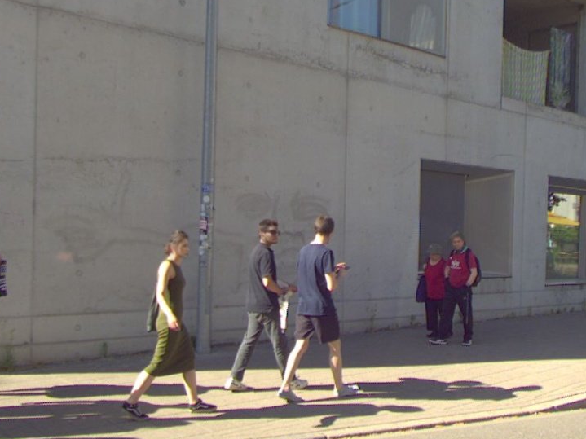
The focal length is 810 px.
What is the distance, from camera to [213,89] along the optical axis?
10098 millimetres

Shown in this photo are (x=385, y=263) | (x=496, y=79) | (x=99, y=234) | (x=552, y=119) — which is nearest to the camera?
(x=99, y=234)

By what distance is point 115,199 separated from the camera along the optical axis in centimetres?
962

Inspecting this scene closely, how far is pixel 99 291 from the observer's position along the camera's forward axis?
949 cm

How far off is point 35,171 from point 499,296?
29.3 ft

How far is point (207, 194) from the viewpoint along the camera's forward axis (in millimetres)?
10074

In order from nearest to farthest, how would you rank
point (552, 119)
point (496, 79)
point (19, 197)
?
point (19, 197) → point (496, 79) → point (552, 119)

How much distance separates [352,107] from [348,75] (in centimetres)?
46

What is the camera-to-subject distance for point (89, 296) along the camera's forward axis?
9.39m

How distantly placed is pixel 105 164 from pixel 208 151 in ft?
4.13

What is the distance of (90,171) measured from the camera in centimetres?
941

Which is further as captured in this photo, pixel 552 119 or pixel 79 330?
pixel 552 119

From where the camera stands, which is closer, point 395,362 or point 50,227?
point 50,227

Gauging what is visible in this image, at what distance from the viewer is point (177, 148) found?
1017 centimetres

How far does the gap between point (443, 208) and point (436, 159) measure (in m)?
0.95

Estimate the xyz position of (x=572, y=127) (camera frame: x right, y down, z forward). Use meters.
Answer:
(5.68, -1.80, 16.33)

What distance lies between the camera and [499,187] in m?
15.0

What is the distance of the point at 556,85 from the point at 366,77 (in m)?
6.26

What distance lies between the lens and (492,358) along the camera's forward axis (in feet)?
33.2

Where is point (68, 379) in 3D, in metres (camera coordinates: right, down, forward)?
(-2.28, 1.58, 8.27)

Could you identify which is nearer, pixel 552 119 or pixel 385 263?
pixel 385 263

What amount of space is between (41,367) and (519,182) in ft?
31.8

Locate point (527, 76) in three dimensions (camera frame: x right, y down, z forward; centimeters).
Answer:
(469, -272, 1609)
